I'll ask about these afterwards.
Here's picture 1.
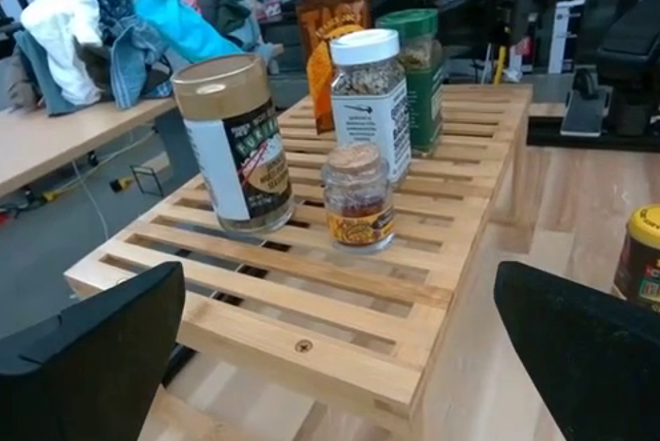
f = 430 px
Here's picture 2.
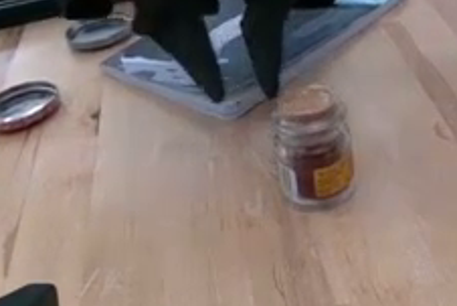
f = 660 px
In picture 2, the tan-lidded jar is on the right.
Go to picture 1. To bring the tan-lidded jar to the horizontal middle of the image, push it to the right.
